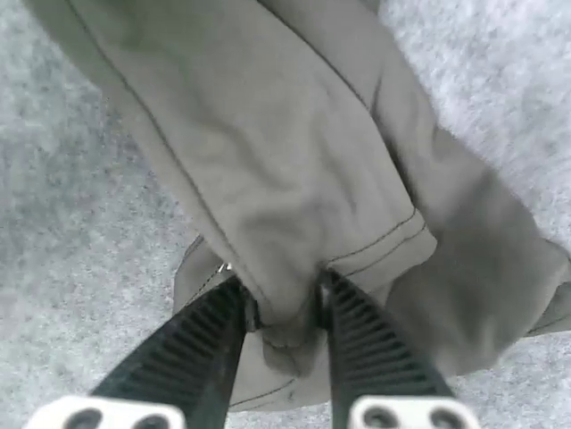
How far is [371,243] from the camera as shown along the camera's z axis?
15.0 centimetres

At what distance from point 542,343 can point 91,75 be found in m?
0.221

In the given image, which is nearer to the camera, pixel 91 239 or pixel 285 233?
pixel 285 233

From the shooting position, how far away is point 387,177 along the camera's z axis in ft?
0.473

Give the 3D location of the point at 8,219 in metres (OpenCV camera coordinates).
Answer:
(-0.112, 0.002, 0.157)

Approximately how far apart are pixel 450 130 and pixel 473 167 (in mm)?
16

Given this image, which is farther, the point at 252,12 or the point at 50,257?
the point at 50,257

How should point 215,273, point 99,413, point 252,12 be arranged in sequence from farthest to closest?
point 215,273
point 252,12
point 99,413

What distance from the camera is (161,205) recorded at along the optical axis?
0.158m

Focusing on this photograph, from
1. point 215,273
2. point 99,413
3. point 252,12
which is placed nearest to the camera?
point 99,413

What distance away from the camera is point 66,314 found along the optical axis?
0.570ft

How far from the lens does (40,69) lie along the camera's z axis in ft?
0.453

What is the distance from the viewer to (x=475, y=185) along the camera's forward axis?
0.495ft

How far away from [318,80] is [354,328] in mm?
79

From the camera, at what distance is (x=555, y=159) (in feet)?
0.524

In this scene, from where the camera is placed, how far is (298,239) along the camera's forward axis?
141 millimetres

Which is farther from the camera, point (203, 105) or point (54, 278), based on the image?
point (54, 278)

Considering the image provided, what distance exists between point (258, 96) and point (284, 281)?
6.2cm

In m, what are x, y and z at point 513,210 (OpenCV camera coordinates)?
(0.083, -0.002, 0.153)

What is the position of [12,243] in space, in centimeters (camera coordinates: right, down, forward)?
(-11.3, 1.1, 16.1)

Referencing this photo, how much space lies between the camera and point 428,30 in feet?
0.461
